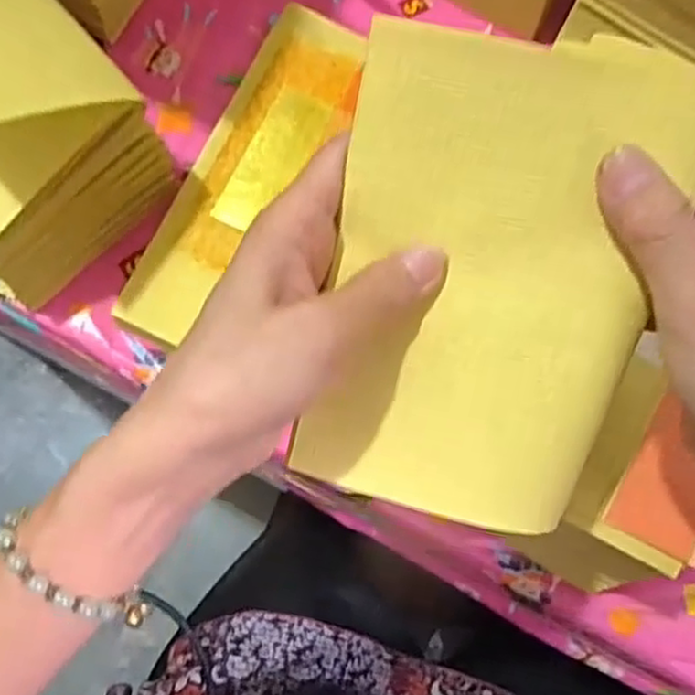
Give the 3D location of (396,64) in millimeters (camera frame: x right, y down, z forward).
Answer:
(16, -92, 257)

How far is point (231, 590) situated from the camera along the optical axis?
0.61m

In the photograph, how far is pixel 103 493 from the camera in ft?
0.80

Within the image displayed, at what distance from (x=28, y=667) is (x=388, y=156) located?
0.24m

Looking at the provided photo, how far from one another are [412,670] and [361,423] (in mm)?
368

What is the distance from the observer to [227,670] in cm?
52.2

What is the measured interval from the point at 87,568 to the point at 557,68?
0.23 metres

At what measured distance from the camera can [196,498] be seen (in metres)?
0.26

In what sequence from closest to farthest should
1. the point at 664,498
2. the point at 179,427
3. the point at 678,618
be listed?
the point at 179,427, the point at 664,498, the point at 678,618

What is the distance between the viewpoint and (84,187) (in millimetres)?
404

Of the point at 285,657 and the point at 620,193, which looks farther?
the point at 285,657

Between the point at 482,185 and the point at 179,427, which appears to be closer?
the point at 179,427

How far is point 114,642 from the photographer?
1.07 m

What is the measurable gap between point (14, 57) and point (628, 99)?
1.041ft

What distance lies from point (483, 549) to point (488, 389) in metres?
0.18

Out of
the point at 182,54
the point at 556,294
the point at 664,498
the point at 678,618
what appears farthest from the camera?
the point at 182,54

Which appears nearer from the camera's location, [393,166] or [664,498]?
[393,166]

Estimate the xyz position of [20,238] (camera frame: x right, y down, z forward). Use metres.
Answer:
(-0.176, -0.057, 0.397)

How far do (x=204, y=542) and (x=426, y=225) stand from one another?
93.6cm

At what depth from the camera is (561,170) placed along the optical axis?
25.6 centimetres

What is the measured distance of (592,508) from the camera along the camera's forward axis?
1.108ft

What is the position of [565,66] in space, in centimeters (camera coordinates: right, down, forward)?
(6.9, -8.8, 25.0)

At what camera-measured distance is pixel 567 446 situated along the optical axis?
0.27m
